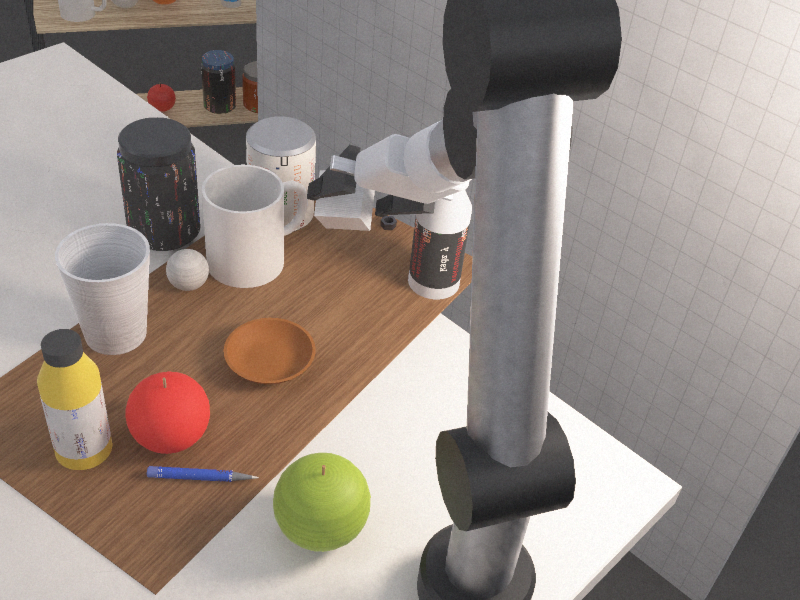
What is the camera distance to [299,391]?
3.004 ft

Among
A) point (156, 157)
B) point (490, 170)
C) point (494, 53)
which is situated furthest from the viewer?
point (156, 157)

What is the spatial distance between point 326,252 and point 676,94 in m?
0.437

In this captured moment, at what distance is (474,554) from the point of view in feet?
2.295

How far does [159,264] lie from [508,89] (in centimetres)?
61.4

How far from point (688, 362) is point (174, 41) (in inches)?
71.76

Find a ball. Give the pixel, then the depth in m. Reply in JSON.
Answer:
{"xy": [187, 269], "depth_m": 0.975}

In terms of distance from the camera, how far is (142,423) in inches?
31.89

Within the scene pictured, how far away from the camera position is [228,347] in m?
0.927

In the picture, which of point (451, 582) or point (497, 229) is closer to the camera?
point (497, 229)

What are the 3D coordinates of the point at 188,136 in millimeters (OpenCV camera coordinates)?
(-215, -166, 989)

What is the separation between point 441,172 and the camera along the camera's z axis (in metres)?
0.777

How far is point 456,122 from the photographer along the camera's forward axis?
72.0 centimetres

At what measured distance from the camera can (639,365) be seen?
134.0 centimetres

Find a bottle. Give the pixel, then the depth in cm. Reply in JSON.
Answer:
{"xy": [440, 247], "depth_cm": 97.8}

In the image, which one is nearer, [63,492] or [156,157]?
[63,492]

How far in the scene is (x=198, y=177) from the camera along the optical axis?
3.775 feet

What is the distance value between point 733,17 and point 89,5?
4.992 ft

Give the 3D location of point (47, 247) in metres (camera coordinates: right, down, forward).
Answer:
(-0.376, -0.056, 1.037)
